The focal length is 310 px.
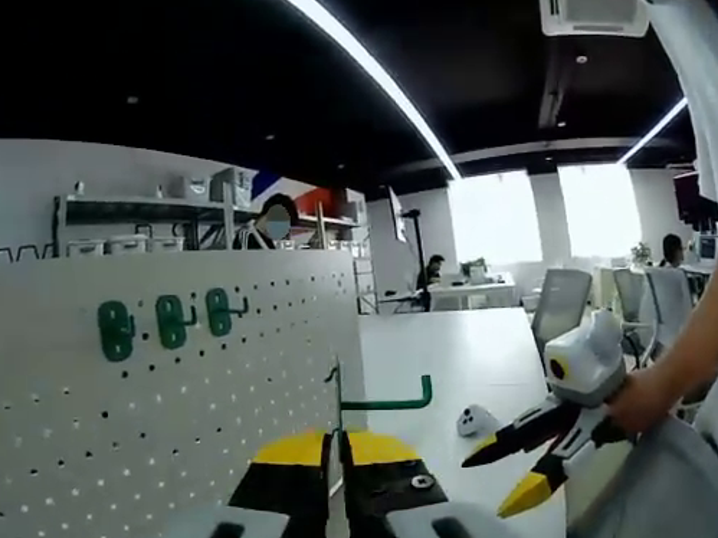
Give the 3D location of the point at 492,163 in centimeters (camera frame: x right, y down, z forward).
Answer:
(254.3, -200.5, 511.6)

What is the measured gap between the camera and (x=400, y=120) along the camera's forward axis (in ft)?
11.823

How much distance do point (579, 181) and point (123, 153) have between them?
6959mm

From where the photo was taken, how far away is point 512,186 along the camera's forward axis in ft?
16.907

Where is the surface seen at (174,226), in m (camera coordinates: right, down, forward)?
(-1.872, -0.467, 2.699)

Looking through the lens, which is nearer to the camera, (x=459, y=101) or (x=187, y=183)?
(x=187, y=183)

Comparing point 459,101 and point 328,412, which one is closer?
point 328,412

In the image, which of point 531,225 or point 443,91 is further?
point 531,225

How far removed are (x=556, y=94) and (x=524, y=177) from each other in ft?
7.851

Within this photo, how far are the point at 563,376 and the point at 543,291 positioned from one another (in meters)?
1.234

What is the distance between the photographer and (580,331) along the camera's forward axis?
22.7cm

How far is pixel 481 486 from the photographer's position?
1.139 ft

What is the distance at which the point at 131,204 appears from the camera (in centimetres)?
185.7

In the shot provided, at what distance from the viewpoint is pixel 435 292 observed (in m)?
3.479

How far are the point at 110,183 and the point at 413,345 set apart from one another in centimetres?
271.6

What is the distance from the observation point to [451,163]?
449.6cm

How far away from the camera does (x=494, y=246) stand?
5.237 meters
